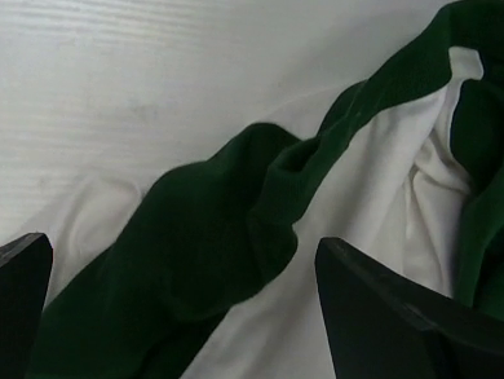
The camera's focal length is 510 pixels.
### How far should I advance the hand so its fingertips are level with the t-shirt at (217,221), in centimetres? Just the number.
4.6

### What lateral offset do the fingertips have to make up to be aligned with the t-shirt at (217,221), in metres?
0.013 to the right

